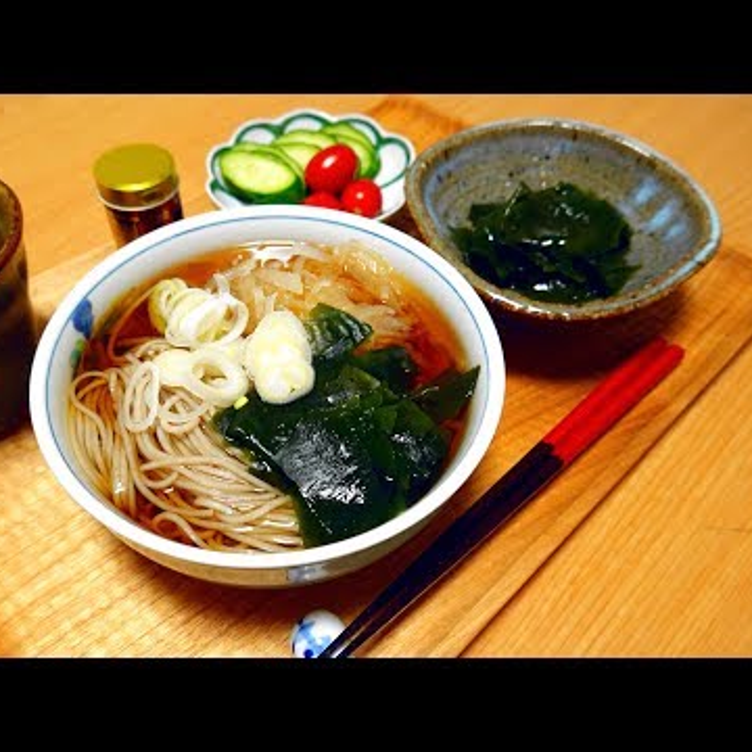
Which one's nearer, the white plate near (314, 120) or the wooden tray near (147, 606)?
The wooden tray is nearer.
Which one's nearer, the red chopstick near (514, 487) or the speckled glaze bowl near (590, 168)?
The red chopstick is nearer.
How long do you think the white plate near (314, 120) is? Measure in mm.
That's around 104 mm.
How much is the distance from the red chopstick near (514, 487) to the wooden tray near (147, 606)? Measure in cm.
Best guess: 13.2 cm.
